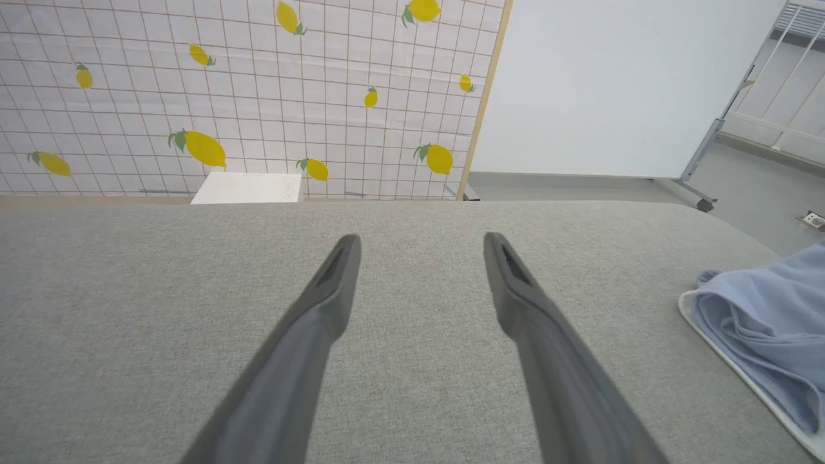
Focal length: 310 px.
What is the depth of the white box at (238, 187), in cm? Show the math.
Real span ≈ 22.5 cm
Endpoints: (200, 188), (300, 187)
Span in the image = √((300 - 200)² + (188 - 187)²) = 100 px
Distance from the camera = focal length · real span / span in the image = 310 · 22.5 / 100 = 69.8 cm
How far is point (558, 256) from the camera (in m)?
0.322
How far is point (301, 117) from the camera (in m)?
0.737
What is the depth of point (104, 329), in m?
0.190
